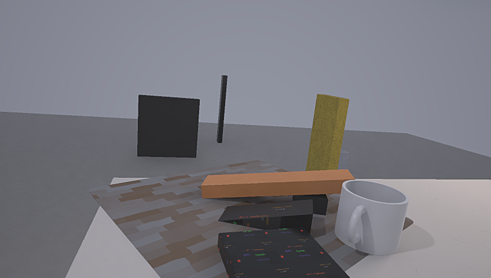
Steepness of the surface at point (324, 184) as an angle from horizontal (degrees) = 90°
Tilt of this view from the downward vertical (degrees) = 78°
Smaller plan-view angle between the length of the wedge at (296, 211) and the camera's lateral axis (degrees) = 12°
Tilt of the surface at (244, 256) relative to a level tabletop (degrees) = 0°
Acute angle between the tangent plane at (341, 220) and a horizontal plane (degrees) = 90°
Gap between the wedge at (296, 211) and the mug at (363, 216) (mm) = 37 millimetres
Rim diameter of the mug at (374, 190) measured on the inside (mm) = 79 millimetres
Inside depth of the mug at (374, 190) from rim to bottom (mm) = 67 millimetres
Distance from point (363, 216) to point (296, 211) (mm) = 90 millimetres
